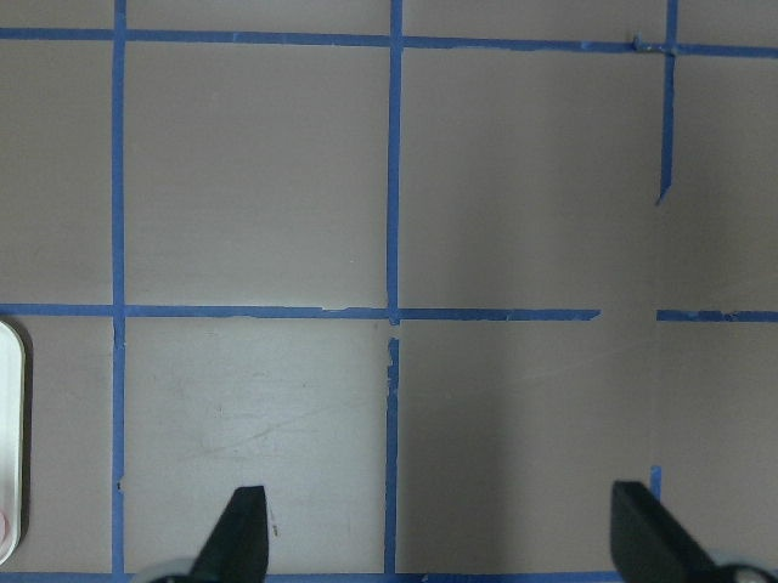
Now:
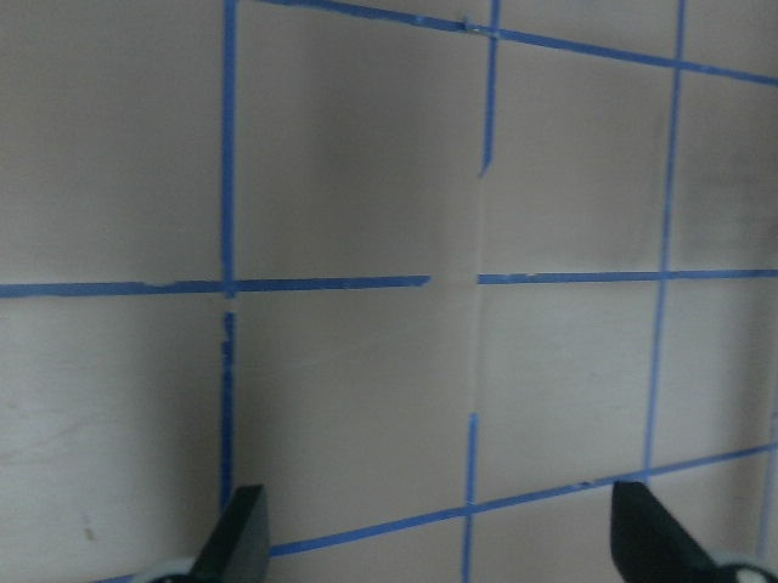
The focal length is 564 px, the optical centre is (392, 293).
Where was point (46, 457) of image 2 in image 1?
[242, 456]
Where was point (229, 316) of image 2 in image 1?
[393, 342]
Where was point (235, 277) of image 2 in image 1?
[399, 305]
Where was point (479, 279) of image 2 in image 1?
[659, 316]
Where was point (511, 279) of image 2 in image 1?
[698, 313]
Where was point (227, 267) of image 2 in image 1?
[392, 296]
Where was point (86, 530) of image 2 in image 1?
[270, 525]
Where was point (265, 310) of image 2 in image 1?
[427, 337]
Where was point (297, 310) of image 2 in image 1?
[457, 338]
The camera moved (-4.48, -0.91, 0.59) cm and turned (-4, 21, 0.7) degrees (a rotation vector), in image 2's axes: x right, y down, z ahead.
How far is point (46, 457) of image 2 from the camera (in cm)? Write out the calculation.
Same point in image 1: (242, 456)
Lens distortion: small
Corrected for the turn = (242, 456) rotated by (4, -21, -0.7) degrees = (-8, 444)
Shift in x = -8 − 46 = -54 px
Pixels from centre = -8 − 392 = -400 px
Depth = (focal length × move right − pixels from centre × move ahead) / shift = (564 × (-4.48) − (-400) × 0.59) / (-54) = (-2526.72 − (-236)) / (-54) = -2290.72 / (-54) = 42.4 cm
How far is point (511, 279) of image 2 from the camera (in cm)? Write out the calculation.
Same point in image 1: (698, 313)
Lens distortion: small
Corrected for the turn = (698, 313) rotated by (4, -21, -0.7) degrees = (466, 271)
Shift in x = 466 − 511 = -45 px
Pixels from centre = 466 − 392 = 74 px
Depth = (focal length × move right − pixels from centre × move ahead) / shift = (564 × (-4.48) − 74 × 0.59) / (-45) = (-2526.72 − 43.66) / (-45) = -2570.38 / (-45) = 57.1 cm
